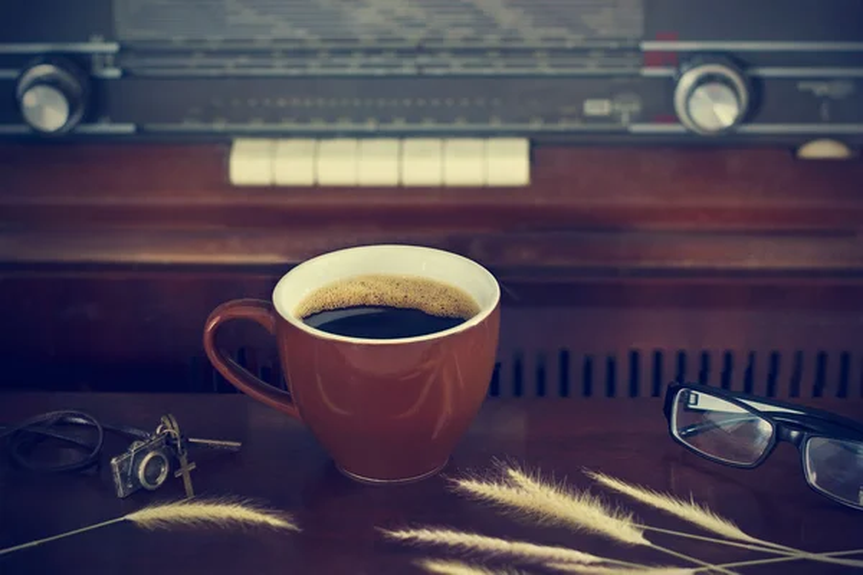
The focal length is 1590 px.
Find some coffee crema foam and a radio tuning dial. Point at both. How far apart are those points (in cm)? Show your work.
Coffee crema foam: pixel (390, 296), depth ≈ 67.8 cm
Radio tuning dial: pixel (52, 95), depth ≈ 77.3 cm
Difference in the image plane ≈ 19.3 cm
Depth difference = 77.3 − 67.8 = 9.5 cm
Total distance = √(difference in the image plane² + depth difference²) = √(19.3² + 9.5²) = 21.5 cm
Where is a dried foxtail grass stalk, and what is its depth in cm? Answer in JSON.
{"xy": [494, 546], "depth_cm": 61.9}
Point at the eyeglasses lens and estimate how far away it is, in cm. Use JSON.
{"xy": [719, 427], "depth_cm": 67.3}
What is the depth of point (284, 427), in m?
0.71
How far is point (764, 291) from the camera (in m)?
0.78
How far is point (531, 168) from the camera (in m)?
0.78
